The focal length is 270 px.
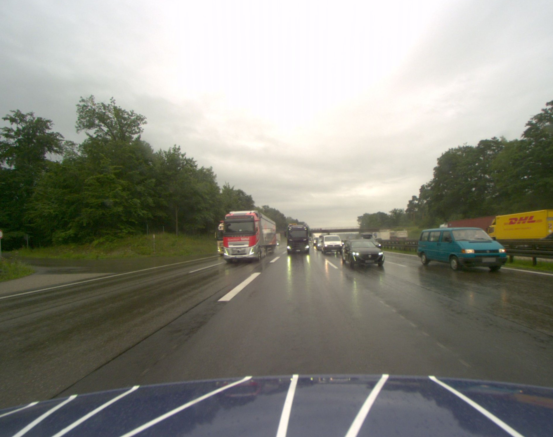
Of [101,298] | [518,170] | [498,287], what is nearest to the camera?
[101,298]

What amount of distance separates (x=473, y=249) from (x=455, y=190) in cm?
7416

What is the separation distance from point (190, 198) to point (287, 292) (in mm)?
44066

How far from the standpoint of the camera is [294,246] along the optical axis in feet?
94.7

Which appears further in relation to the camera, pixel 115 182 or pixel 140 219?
pixel 140 219

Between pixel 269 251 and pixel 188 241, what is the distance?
1805 cm

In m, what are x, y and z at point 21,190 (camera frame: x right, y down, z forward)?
(-43.56, -4.36, 49.92)

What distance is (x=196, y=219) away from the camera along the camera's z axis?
44.7 m

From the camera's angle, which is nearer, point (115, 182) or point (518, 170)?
point (115, 182)

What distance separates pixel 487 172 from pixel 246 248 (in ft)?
243

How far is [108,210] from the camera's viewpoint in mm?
32661

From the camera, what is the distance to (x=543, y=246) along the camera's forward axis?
10500mm

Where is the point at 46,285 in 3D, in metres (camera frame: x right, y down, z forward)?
(-10.55, 3.16, 12.90)

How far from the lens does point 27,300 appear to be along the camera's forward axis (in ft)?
30.2

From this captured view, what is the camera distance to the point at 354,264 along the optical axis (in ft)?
45.9

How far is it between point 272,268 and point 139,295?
767 cm

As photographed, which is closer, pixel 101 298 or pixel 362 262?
pixel 101 298

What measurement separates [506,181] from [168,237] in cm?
6707

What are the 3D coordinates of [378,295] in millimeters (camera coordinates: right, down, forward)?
(2896, 2183, 7102)

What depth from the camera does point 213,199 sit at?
53.5 metres

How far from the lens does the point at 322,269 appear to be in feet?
44.3

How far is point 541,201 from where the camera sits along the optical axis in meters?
45.7

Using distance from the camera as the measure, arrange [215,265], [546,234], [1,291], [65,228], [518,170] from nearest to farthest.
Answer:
1. [1,291]
2. [215,265]
3. [546,234]
4. [65,228]
5. [518,170]
